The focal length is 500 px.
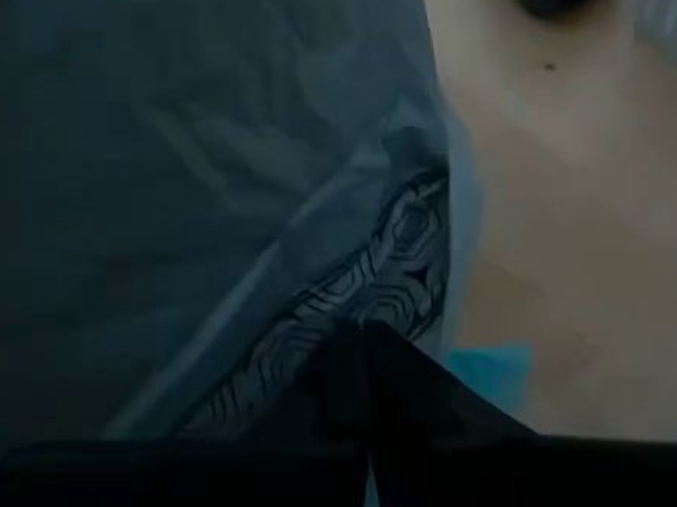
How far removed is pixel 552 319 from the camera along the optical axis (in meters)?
0.224

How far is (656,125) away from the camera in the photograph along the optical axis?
24.5 centimetres

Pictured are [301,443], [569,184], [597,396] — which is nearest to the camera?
[301,443]

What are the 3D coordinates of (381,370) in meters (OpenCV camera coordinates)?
(0.007, 0.019, 0.082)

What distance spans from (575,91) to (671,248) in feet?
0.317

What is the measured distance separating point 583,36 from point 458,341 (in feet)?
0.598

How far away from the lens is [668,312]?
0.689 feet

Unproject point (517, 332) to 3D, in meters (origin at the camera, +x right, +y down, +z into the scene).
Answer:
(0.079, 0.035, 0.227)

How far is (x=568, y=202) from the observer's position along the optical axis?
0.244 meters

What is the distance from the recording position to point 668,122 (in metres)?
0.243

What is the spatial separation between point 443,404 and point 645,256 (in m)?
0.194

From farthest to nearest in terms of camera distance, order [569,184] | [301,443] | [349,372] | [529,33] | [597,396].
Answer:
[529,33] > [569,184] > [597,396] > [349,372] > [301,443]

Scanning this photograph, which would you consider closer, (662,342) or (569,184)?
(662,342)

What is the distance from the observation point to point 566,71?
274 millimetres

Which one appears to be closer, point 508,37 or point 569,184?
point 569,184

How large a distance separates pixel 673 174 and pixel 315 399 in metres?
0.230

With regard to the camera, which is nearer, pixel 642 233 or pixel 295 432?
pixel 295 432

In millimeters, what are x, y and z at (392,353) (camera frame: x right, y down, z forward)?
(9, 18, 88)

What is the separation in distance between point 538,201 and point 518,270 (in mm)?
38

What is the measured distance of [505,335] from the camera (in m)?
0.228

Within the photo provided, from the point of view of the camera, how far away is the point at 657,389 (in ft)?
0.656

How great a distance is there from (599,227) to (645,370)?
6.6 centimetres

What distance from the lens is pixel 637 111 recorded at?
0.251 metres
